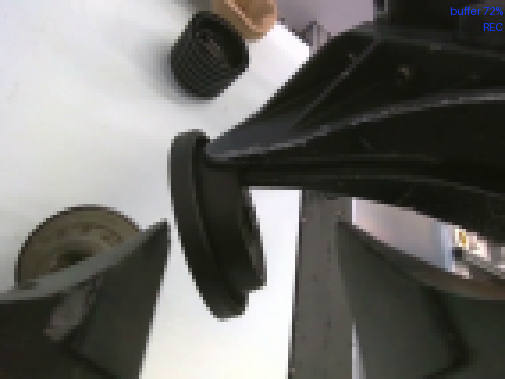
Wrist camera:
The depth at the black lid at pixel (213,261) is 116 millimeters.
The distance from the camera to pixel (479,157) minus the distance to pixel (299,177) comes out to -34 millimeters.
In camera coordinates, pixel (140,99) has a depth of 387 millimeters.
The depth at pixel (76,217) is 239 millimeters.
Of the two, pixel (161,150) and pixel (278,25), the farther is pixel (278,25).
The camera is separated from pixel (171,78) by 423 millimeters.
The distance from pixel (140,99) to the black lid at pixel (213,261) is 332 millimeters.
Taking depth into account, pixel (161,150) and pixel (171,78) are 113 millimeters apart.
